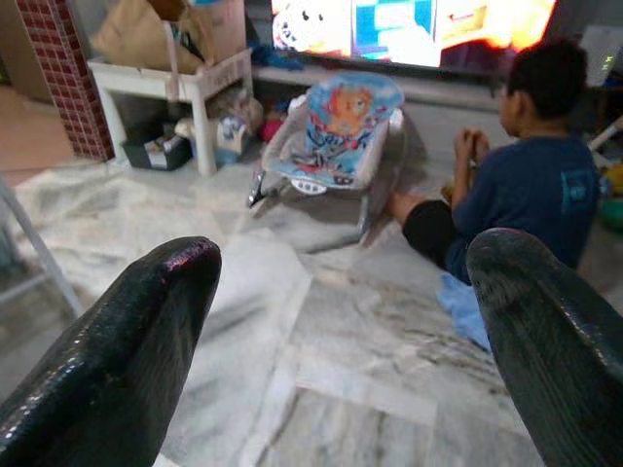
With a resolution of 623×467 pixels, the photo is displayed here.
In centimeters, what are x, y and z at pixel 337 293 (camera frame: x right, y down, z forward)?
(7.1, 17.2, 110.1)

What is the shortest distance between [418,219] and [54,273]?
0.939m

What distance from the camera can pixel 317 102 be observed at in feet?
4.924

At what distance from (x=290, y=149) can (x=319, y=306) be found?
1.865 feet

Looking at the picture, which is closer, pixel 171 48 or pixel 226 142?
pixel 171 48

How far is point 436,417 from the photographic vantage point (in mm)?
846

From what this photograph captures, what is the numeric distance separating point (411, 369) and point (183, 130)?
47.32 inches

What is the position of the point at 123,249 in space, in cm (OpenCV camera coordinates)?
(-58.0, 5.8, 123.1)

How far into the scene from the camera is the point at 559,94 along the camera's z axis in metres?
0.891

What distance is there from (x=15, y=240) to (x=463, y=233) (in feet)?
4.206

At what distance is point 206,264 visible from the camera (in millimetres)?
92

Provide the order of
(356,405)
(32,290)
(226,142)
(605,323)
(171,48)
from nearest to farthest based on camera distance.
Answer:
(605,323) < (356,405) < (32,290) < (171,48) < (226,142)

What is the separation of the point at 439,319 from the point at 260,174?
69.7cm

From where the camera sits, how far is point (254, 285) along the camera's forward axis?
1.119m

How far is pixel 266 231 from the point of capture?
131.3 cm

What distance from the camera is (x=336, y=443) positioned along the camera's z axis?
2.633ft

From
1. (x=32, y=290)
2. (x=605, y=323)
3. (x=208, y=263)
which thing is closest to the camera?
(x=605, y=323)

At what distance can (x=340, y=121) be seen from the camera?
149.4 cm

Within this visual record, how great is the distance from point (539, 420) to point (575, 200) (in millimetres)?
1011

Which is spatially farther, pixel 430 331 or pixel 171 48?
pixel 171 48

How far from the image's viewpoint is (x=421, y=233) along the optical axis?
1168 millimetres

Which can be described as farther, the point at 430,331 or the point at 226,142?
the point at 226,142

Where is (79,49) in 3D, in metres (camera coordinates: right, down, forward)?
(-0.840, -0.659, 1.444)
